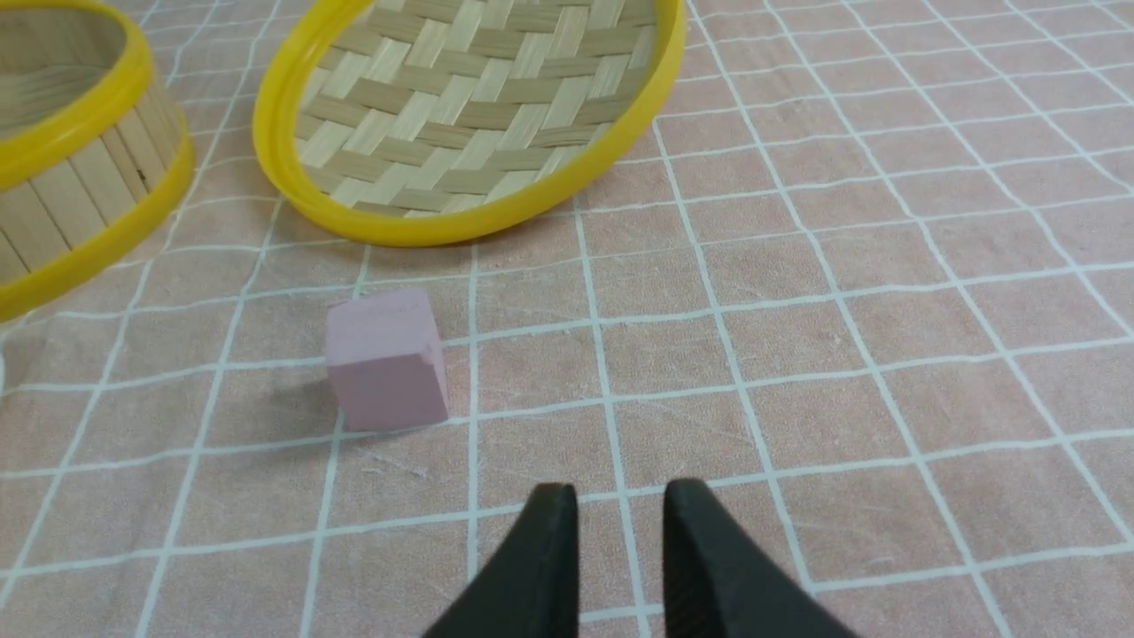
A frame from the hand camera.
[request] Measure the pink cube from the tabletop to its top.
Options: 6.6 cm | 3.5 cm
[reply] 3.5 cm
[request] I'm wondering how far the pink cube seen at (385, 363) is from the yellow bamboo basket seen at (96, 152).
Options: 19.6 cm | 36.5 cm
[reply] 19.6 cm
